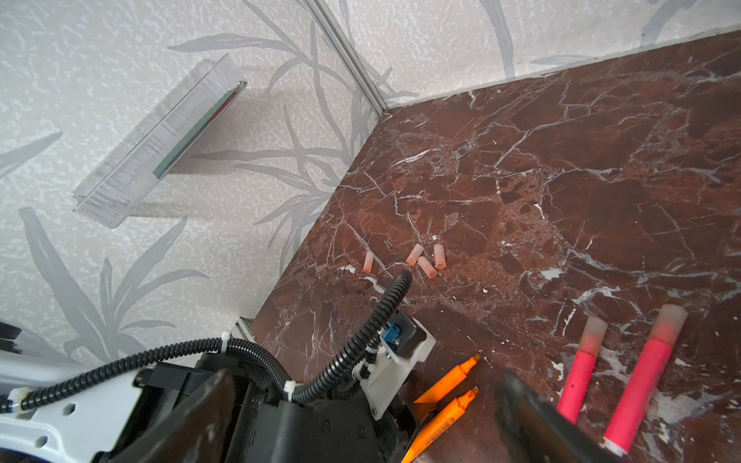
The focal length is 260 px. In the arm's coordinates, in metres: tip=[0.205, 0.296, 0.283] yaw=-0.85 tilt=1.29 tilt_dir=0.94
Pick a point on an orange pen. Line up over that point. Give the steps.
Orange pen: at (454, 378)
Where the gripper would land: (525, 450)
Offset right in the picture ≈ -0.049 m
Offset up in the picture ≈ 0.064 m
Picture right, in the arm's axes = (cos(yaw), sin(yaw)) = (cos(-0.85), sin(-0.85)) = (0.660, -0.751)
Picture up, in the arm's axes = (-sin(yaw), cos(yaw)) = (0.751, 0.660)
Move = offset right · picture right + offset up · picture up = -0.049 · (0.660, -0.751) + 0.064 · (0.751, 0.660) = (0.016, 0.079) m
Target = tip + move = (0.205, 0.296) + (0.016, 0.079) = (0.221, 0.375) m
Distance to move = √(0.016² + 0.079²) = 0.081 m
Lined up before the move (within 0.02 m)? 0.081 ≥ 0.02, so no
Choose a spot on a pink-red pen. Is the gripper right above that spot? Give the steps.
Pink-red pen: at (580, 375)
Where the gripper would land: (525, 450)
Offset right in the picture ≈ 0.072 m
Offset up in the picture ≈ 0.049 m
Picture right, in the arm's axes = (cos(yaw), sin(yaw)) = (cos(-0.85), sin(-0.85)) = (0.660, -0.751)
Picture up, in the arm's axes = (-sin(yaw), cos(yaw)) = (0.751, 0.660)
Move = offset right · picture right + offset up · picture up = 0.072 · (0.660, -0.751) + 0.049 · (0.751, 0.660) = (0.084, -0.022) m
Target = tip + move = (0.205, 0.296) + (0.084, -0.022) = (0.289, 0.274) m
Distance to move = √(0.084² + (-0.022)²) = 0.087 m
Lined up (within 0.02 m)? 0.087 ≥ 0.02, so no
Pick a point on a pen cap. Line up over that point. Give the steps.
Pen cap: at (595, 328)
Where the gripper would land: (525, 450)
Offset right in the picture ≈ 0.102 m
Offset up in the picture ≈ 0.083 m
Picture right, in the arm's axes = (cos(yaw), sin(yaw)) = (cos(-0.85), sin(-0.85)) = (0.660, -0.751)
Picture up, in the arm's axes = (-sin(yaw), cos(yaw)) = (0.751, 0.660)
Move = offset right · picture right + offset up · picture up = 0.102 · (0.660, -0.751) + 0.083 · (0.751, 0.660) = (0.130, -0.022) m
Target = tip + move = (0.205, 0.296) + (0.130, -0.022) = (0.335, 0.274) m
Distance to move = √(0.130² + (-0.022)²) = 0.132 m
Lined up before the move (within 0.02 m)? 0.132 ≥ 0.02, so no
